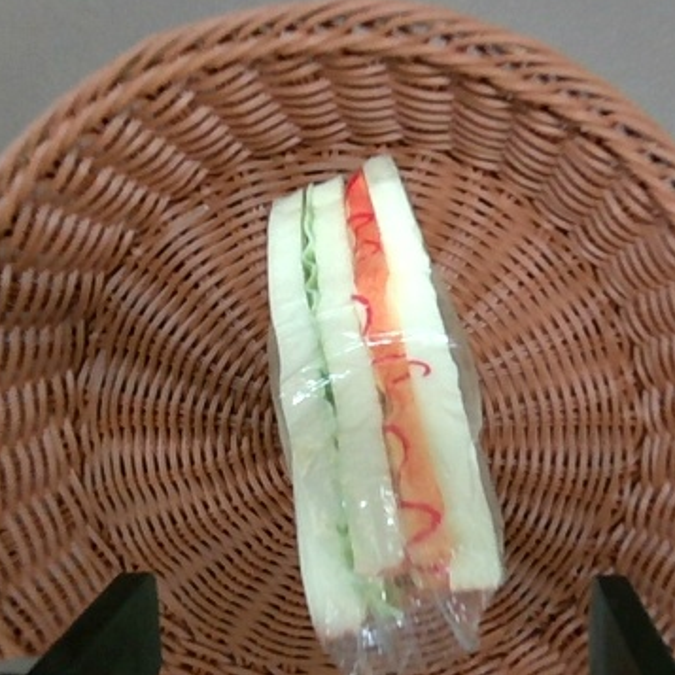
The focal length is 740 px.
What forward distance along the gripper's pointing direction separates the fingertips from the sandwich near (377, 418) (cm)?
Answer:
~3.0 cm
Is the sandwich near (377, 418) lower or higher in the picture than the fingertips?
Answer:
Higher
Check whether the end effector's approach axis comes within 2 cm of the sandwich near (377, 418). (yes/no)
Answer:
No
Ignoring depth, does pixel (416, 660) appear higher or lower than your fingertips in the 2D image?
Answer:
Lower
